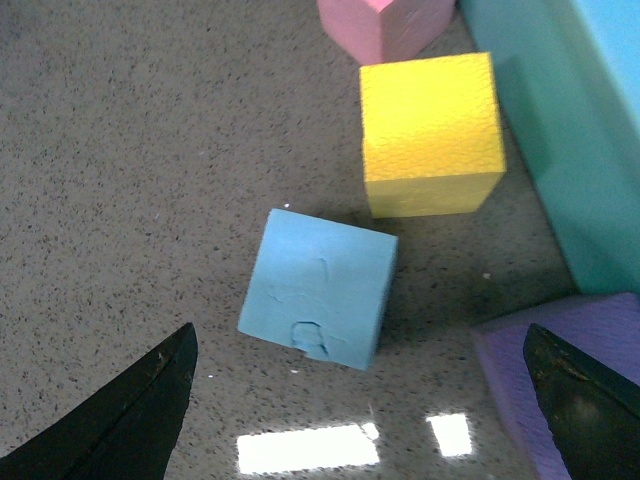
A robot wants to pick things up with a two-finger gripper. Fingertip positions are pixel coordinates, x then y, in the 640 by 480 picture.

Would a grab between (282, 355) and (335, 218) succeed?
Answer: Yes

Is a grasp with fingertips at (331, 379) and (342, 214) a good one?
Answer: Yes

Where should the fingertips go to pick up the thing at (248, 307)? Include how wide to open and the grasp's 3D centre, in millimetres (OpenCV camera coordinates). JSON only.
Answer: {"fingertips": [[301, 210], [346, 380]], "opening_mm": 90, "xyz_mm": [1, 24, 203]}

